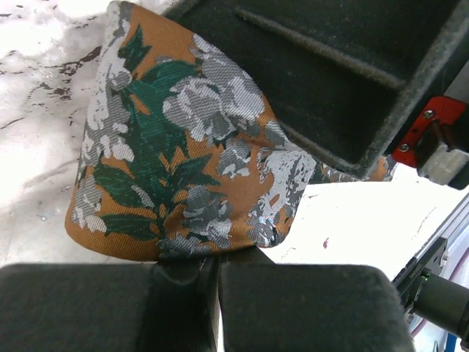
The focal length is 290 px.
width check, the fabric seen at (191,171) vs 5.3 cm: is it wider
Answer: Yes
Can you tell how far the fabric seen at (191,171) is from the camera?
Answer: Roughly 7.6 cm
